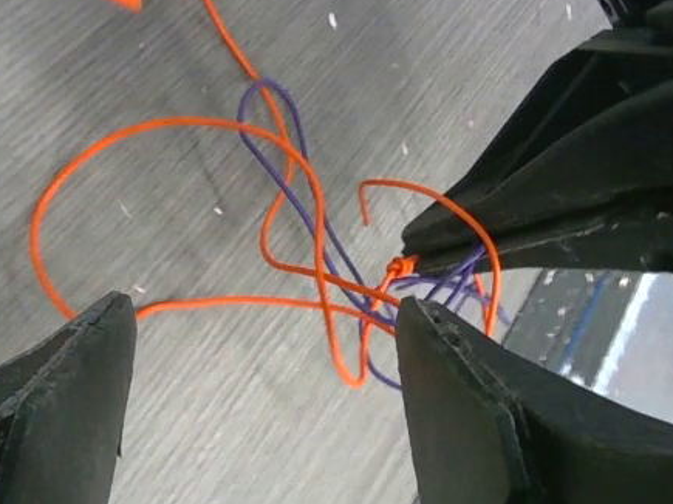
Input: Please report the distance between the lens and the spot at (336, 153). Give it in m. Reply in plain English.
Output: From where the picture was taken, the spot at (336, 153) is about 0.240 m away.
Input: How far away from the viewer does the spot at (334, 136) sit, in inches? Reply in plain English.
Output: The distance from the camera to the spot at (334, 136) is 9.4 in.
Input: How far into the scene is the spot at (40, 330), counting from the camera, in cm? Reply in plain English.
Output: The spot at (40, 330) is at a depth of 16.7 cm.
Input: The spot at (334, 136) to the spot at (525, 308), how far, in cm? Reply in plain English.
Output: The spot at (334, 136) and the spot at (525, 308) sit about 17.3 cm from each other.
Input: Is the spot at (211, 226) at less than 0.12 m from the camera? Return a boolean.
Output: false
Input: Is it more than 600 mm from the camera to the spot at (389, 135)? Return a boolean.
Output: false
